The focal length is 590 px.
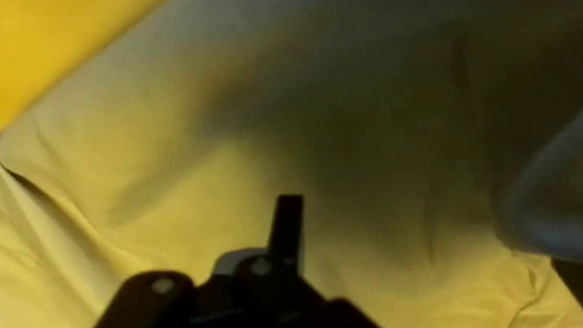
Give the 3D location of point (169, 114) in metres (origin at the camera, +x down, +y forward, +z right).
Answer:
(-0.016, 0.195, -0.040)

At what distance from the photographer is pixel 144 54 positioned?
0.612 ft

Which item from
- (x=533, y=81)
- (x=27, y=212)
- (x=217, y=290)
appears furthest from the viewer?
(x=27, y=212)

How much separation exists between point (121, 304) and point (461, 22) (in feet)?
0.396

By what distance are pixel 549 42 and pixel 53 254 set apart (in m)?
0.202

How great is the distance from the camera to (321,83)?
0.617 ft

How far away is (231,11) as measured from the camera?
17.3 centimetres

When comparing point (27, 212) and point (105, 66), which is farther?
point (27, 212)

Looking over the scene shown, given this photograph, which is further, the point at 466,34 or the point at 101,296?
the point at 101,296

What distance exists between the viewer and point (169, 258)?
23.6cm

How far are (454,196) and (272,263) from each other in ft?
0.297

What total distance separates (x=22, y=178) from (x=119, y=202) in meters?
0.041

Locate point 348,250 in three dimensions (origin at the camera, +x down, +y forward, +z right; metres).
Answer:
(0.031, 0.208, 0.020)

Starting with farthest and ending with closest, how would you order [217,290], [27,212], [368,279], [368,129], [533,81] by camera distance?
[27,212], [368,279], [368,129], [533,81], [217,290]

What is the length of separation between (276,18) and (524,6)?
7.0cm

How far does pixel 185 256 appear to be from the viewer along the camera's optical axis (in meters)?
0.233

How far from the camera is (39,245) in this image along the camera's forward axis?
24.9cm

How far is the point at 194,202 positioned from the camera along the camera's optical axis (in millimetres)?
220

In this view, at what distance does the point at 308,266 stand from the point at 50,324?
5.65 inches

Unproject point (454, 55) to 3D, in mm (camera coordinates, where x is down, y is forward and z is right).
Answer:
(-33, 175, 49)

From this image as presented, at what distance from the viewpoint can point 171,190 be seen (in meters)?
0.219

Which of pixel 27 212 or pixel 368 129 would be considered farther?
pixel 27 212

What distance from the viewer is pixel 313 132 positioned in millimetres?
194
